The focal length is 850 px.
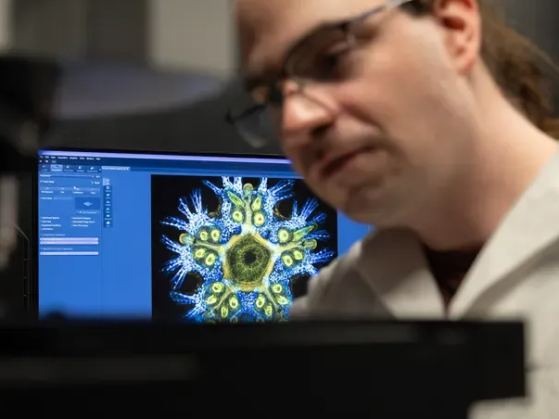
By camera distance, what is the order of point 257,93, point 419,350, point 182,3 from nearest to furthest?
point 419,350, point 182,3, point 257,93

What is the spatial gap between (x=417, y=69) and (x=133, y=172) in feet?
1.70

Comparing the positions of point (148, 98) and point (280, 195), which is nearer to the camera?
point (148, 98)

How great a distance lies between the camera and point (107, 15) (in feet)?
1.36

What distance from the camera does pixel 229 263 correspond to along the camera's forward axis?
110cm

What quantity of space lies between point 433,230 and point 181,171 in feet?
1.45

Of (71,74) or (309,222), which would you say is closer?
(71,74)

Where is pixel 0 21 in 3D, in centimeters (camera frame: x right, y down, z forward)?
(-12, -8, 37)

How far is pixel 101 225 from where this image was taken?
3.71 ft

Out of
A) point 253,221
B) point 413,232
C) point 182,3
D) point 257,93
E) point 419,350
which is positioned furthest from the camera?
point 253,221

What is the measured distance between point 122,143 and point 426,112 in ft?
1.70

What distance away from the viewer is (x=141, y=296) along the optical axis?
1.14 meters

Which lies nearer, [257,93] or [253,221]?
[257,93]

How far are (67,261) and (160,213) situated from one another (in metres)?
0.15

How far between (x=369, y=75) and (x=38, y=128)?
389 millimetres

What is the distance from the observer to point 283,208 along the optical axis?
116 centimetres

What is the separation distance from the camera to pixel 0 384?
0.27m

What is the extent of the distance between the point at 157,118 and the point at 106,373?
597 millimetres

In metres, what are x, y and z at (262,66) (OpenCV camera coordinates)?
(-0.01, -0.11, 0.64)

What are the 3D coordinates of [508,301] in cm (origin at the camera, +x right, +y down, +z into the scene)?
(20, 8, 74)

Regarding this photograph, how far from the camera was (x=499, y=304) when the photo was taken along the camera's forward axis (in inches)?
29.4

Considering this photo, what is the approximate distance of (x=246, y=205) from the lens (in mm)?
1149

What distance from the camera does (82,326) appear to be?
11.9 inches
